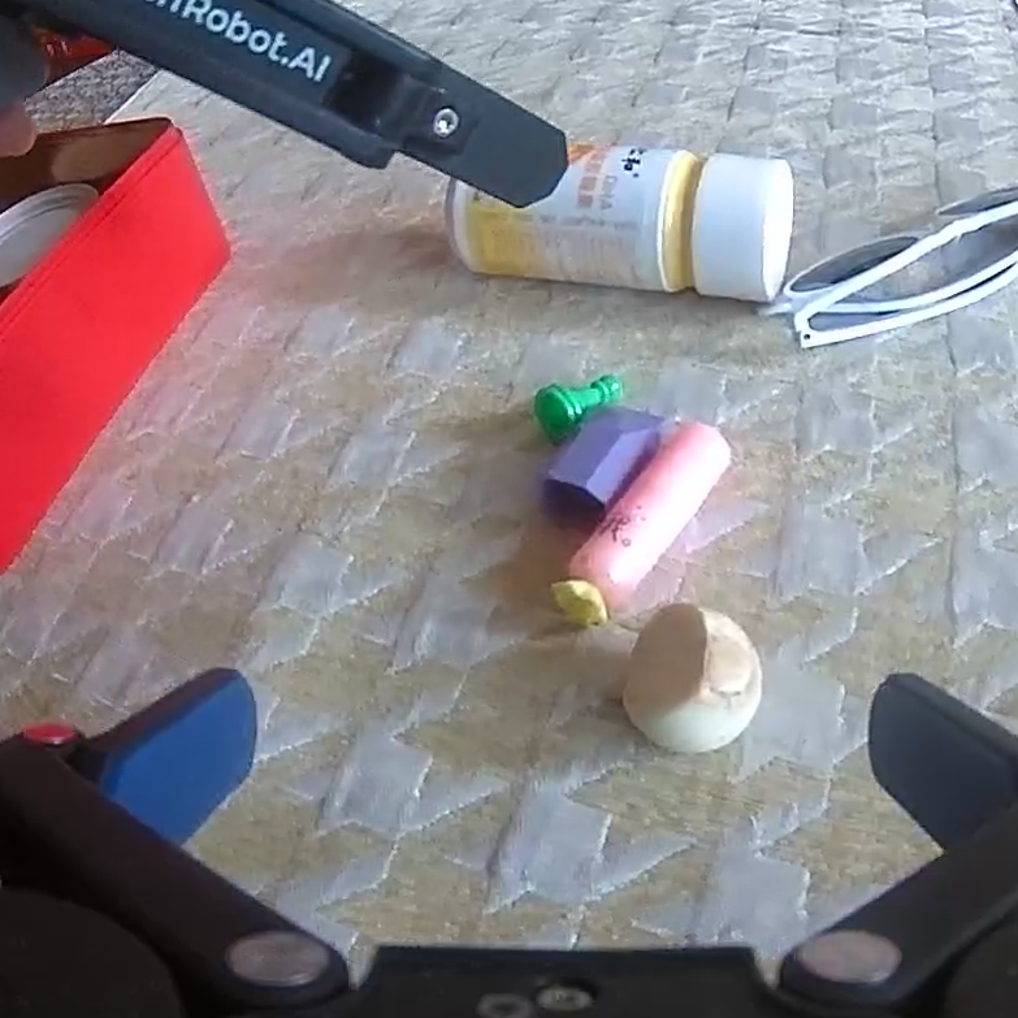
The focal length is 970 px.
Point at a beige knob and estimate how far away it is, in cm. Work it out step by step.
Location: (693, 680)
Opposite edges: (666, 749), (720, 614)
Size in the image = √((720 − 666)² + (749 − 614)²) = 145 px
Physical size ≈ 3.0 cm
Depth = focal length × physical size / size in the image = 970 × 3.0 / 145 = 20.1 cm
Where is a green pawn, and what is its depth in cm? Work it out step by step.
Location: (576, 401)
Opposite edges: (535, 423), (620, 381)
Size in the image = √((620 − 535)² + (423 − 381)²) = 95 px
Physical size ≈ 2.7 cm
Depth = focal length × physical size / size in the image = 970 × 2.7 / 95 = 27.6 cm
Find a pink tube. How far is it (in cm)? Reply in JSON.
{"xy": [648, 524], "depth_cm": 22.9}
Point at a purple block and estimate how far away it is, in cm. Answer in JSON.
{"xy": [602, 459], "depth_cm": 24.2}
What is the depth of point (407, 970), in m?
0.055
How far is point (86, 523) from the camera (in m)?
0.279
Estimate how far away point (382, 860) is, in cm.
19.3
